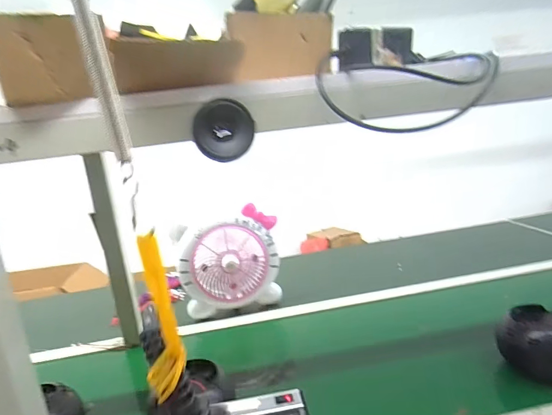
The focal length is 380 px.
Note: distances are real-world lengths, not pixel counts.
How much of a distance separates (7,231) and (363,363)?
1717 mm

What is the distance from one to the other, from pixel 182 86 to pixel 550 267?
39.46 inches

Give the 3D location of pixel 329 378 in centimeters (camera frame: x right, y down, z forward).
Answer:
(13.8, 43.6, 96.8)

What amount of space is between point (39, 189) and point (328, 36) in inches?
71.82

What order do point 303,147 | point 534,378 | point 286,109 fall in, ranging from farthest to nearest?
1. point 303,147
2. point 534,378
3. point 286,109

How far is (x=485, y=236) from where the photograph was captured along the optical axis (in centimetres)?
125.9

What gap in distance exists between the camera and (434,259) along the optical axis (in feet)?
4.511

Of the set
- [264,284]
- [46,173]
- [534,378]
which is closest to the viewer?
[534,378]

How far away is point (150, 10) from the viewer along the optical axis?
1.722ft

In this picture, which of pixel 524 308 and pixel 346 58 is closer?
pixel 346 58

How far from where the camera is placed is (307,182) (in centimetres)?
262.3

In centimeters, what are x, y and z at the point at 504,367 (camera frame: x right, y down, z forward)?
(40.0, 28.0, 66.2)

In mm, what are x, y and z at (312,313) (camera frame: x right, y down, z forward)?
(98, 282, 1006)

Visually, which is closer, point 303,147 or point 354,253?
point 354,253

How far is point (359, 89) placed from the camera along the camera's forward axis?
0.430 meters

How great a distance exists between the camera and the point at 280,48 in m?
0.465

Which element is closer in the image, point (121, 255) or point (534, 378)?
point (534, 378)

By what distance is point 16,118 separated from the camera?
1.272 ft

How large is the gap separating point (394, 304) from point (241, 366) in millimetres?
446

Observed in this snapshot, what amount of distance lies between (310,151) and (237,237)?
5.514 ft

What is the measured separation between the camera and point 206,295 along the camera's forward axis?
3.114 ft

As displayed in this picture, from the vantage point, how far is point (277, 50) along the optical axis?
465 millimetres

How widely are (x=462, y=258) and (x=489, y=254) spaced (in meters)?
0.086
